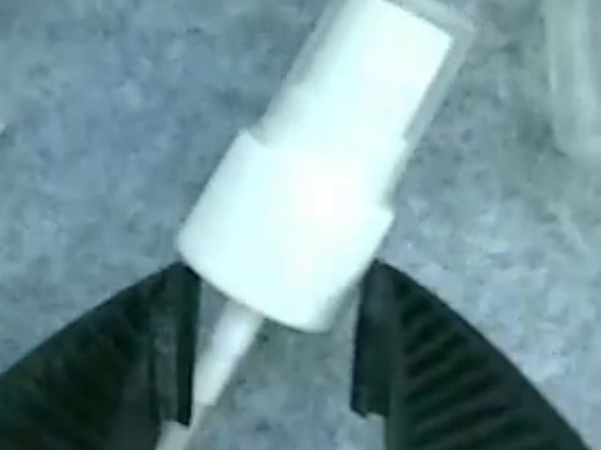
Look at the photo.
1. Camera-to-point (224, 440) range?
Depth: 13.5 centimetres.
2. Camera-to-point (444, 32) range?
Depth: 10.6 centimetres.
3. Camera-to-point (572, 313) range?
Depth: 12.8 centimetres.
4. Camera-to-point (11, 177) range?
Depth: 12.6 centimetres.
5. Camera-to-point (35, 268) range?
Depth: 12.9 centimetres.
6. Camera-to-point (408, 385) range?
Depth: 10.5 centimetres.
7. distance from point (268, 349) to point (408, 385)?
Roughly 3.1 centimetres.
